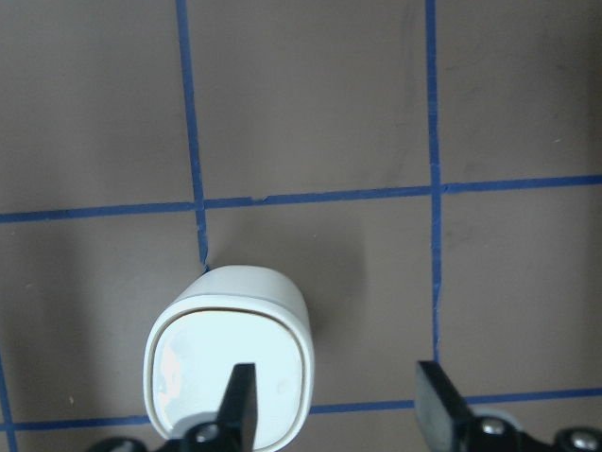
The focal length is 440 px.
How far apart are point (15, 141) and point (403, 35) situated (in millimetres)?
405

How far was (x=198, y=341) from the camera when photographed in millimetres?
342

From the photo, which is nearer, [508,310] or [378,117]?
[378,117]

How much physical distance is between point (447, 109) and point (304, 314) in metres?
0.251

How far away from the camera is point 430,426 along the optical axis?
137mm

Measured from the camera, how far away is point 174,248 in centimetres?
46.8

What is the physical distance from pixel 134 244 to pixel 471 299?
366 mm

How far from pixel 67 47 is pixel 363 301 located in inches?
15.64

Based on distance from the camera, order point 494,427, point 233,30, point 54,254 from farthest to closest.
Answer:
point 54,254, point 233,30, point 494,427

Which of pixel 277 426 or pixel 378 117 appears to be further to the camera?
pixel 378 117

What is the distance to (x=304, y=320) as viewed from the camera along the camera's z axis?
40.1 cm

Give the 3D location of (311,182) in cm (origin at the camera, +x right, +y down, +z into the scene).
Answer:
(1.1, -4.6, 45.8)

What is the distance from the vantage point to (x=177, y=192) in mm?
458

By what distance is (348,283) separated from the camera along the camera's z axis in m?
0.476

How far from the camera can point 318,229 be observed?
46.6 cm

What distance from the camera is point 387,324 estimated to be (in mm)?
483

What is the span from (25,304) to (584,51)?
64.1 cm

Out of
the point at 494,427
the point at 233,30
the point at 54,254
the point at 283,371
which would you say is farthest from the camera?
the point at 54,254

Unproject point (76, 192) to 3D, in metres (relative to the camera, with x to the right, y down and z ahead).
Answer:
(-0.234, -0.035, 0.457)

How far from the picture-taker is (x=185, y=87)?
1.444 ft

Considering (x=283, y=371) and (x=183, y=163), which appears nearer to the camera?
(x=283, y=371)

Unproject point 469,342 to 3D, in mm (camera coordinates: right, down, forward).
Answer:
(186, 129, 486)

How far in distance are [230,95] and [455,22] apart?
0.234 metres
